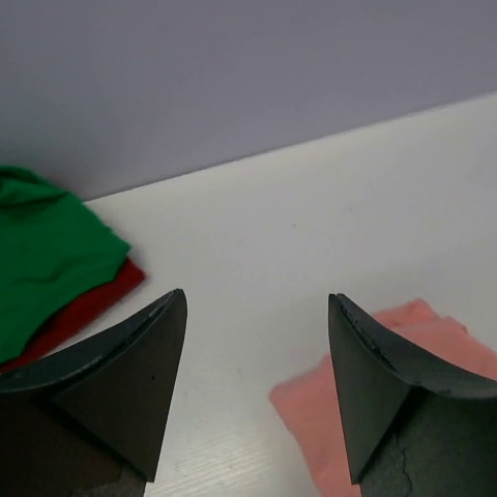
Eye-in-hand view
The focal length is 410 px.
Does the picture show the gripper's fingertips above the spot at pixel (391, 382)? Yes.
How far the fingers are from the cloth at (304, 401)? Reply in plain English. From the fingertips, the distance to the cloth at (304, 401) comes to 28.3 cm.
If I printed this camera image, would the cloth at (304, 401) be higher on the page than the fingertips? No.
